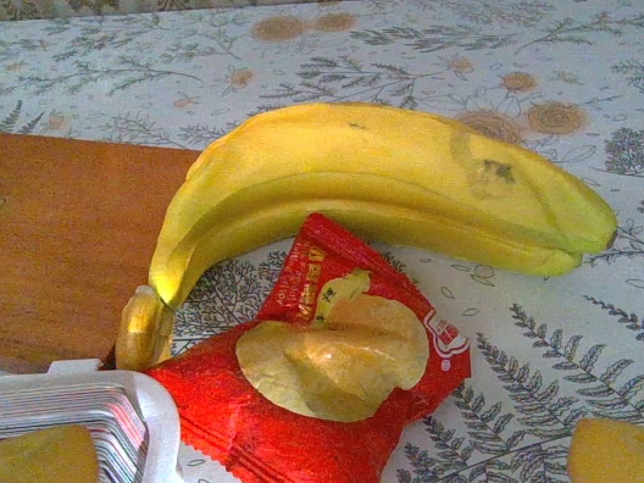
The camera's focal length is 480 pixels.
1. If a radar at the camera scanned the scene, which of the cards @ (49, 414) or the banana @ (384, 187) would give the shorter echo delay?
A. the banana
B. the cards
B. the cards
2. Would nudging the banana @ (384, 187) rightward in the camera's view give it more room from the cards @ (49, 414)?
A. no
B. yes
B. yes
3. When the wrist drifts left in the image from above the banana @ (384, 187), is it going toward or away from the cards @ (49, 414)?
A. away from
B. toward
B. toward
